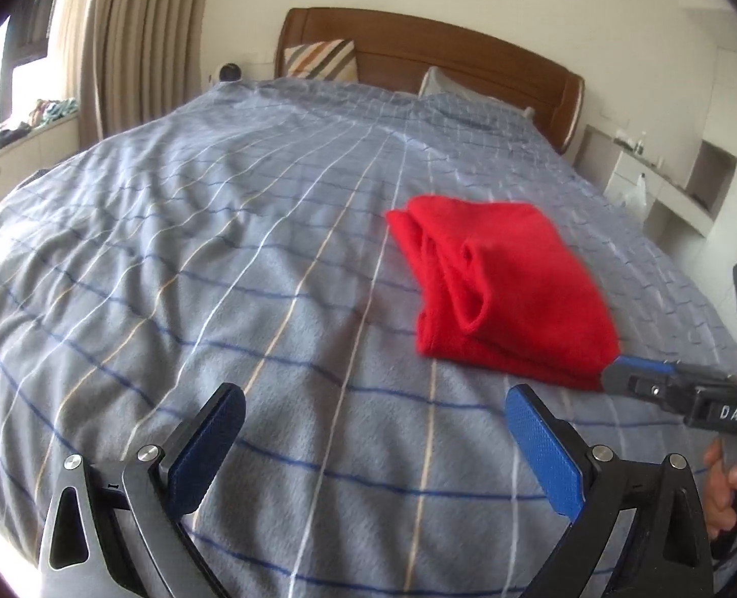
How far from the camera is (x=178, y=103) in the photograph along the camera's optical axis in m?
1.516

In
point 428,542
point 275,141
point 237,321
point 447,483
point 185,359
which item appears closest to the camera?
point 428,542

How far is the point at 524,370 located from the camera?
0.178m

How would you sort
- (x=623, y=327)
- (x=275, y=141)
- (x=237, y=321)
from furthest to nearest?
1. (x=275, y=141)
2. (x=623, y=327)
3. (x=237, y=321)

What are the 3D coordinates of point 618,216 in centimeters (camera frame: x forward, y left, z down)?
(61.5, -66.4, -21.8)

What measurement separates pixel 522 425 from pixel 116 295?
25.0cm

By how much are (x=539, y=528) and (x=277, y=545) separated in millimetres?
123

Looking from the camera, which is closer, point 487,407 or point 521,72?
point 487,407

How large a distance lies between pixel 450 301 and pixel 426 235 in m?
0.083

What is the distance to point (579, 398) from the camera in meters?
0.169

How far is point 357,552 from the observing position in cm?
9.7

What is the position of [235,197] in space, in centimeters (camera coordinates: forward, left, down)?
(29.3, 13.8, -10.5)

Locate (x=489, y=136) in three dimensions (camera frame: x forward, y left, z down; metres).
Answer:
(0.968, -0.439, -0.591)

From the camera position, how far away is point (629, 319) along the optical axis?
258 mm

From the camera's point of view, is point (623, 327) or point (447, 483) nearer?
point (447, 483)

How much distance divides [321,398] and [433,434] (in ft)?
0.194

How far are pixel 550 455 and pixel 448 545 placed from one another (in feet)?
0.238

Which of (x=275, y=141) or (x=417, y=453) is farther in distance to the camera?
(x=275, y=141)

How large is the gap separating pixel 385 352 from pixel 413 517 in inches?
3.71

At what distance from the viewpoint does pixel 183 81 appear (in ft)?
4.793

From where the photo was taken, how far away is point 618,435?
0.145 m

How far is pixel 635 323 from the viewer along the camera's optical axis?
255mm

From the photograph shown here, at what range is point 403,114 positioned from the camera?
3.191 ft
